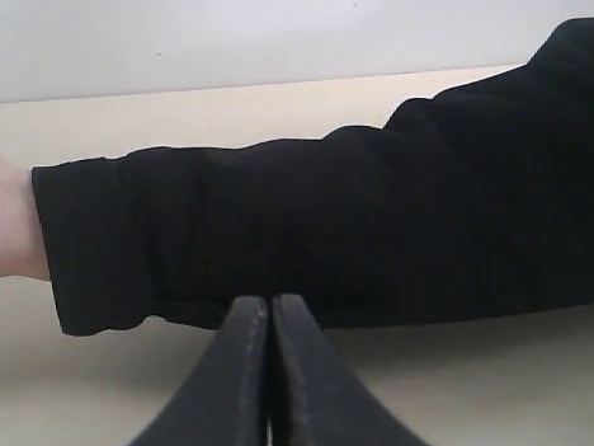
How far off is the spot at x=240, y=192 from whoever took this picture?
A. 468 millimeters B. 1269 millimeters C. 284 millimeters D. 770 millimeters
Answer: C
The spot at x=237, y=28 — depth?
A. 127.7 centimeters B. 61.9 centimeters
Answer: B
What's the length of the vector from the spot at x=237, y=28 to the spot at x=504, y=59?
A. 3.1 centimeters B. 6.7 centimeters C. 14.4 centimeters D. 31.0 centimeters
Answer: D
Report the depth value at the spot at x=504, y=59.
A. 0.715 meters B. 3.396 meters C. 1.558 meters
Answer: A
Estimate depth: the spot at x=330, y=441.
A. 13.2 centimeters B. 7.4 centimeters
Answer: B
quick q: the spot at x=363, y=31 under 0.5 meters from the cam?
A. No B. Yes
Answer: A
